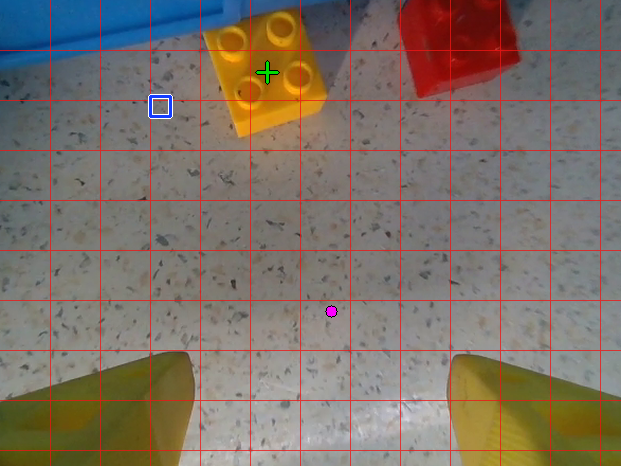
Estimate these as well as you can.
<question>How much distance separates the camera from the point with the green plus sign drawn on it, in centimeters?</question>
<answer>12.8 centimetres</answer>
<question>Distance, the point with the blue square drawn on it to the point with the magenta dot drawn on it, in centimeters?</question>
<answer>9.6 centimetres</answer>
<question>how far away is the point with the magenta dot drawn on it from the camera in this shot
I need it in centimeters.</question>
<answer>15.3 centimetres</answer>
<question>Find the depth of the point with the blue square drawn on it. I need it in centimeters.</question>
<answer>14.5 centimetres</answer>
